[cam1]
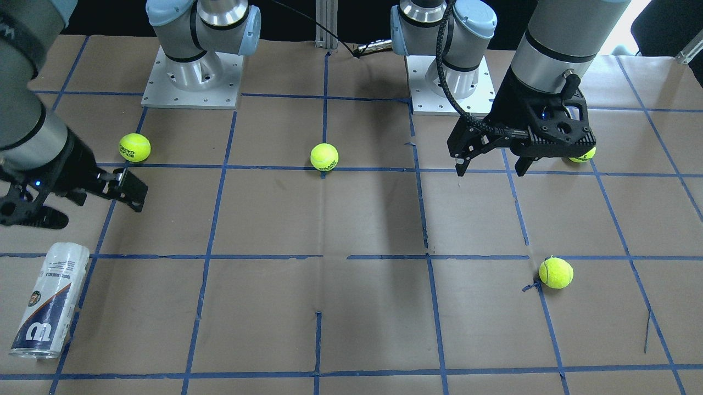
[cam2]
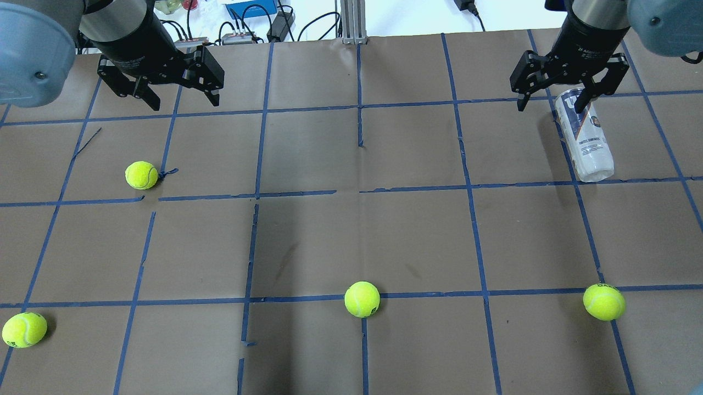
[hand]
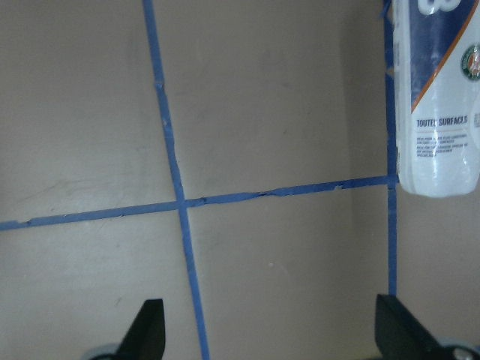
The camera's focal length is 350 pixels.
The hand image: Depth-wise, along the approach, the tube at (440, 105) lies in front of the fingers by 6 inches.
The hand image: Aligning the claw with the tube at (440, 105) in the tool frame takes 6 inches to the right and 4 inches up.
